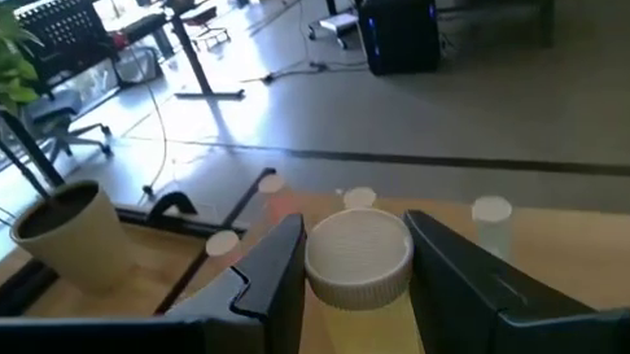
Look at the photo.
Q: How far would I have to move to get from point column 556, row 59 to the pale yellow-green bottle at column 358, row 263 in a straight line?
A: Approximately 2.93 metres.
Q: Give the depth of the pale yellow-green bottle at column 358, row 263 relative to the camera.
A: Approximately 0.09 metres.
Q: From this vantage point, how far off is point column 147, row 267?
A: Approximately 0.67 metres.
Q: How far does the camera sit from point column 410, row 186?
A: Approximately 1.95 metres.
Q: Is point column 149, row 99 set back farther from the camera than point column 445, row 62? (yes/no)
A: Yes.
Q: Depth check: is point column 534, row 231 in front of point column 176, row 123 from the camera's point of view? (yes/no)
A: Yes.
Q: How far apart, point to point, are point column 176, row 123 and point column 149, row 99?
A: Approximately 0.78 metres.
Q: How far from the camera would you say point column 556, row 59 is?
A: Approximately 2.52 metres.
